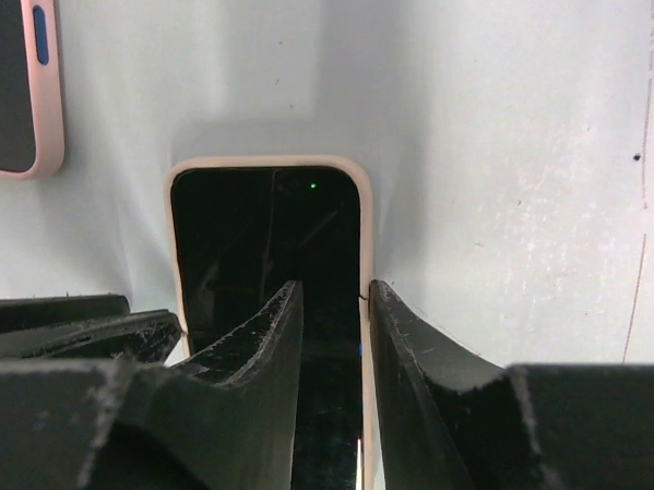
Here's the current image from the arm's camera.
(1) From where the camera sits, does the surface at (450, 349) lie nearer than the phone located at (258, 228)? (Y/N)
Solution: Y.
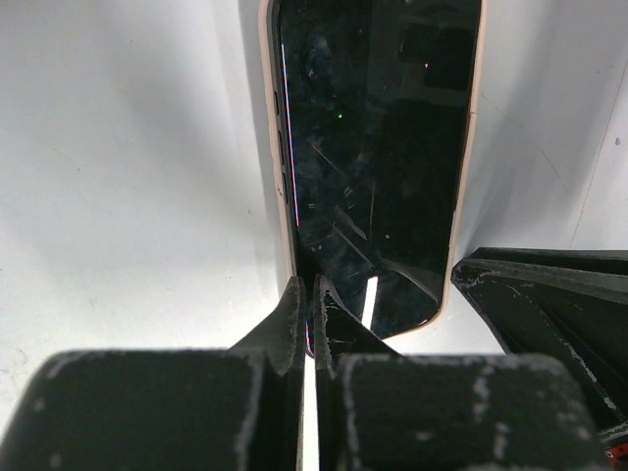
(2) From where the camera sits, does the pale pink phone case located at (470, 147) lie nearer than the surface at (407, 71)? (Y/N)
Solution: N.
